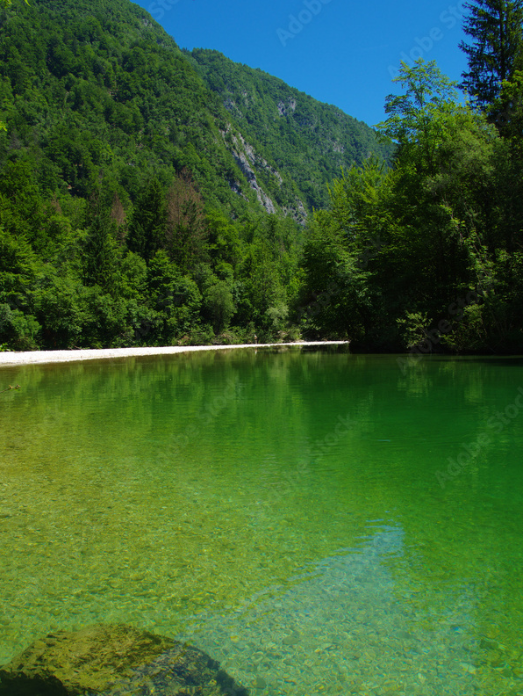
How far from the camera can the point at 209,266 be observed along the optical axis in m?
69.0

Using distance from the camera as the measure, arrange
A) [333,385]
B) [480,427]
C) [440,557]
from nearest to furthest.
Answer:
[440,557] < [480,427] < [333,385]

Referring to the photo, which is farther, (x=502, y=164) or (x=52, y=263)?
(x=52, y=263)

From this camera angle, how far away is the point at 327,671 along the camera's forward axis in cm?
346

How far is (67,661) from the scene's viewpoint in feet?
11.7

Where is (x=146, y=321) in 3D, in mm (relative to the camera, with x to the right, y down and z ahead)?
(-12356, -2955, 56753)

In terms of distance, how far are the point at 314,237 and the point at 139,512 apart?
36968mm

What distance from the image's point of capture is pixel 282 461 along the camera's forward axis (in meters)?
8.49

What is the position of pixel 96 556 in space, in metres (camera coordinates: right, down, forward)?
(-1.59, 2.00, 5.22)

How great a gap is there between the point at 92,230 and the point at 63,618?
5921cm

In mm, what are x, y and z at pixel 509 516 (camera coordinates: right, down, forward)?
(2752, 1856, 5902)

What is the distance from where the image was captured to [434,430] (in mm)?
10421

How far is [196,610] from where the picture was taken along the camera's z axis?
4.25m

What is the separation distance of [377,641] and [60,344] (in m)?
48.7

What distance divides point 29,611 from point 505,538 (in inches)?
172

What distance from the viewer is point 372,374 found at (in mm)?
21658

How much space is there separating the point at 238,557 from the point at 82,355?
128ft

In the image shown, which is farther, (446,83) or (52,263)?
(52,263)

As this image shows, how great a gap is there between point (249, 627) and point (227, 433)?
22.4ft

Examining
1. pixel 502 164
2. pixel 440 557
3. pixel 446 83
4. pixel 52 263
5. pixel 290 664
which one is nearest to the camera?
pixel 290 664

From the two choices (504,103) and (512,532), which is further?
(504,103)

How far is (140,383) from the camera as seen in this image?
21.2 meters

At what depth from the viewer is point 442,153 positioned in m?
32.3
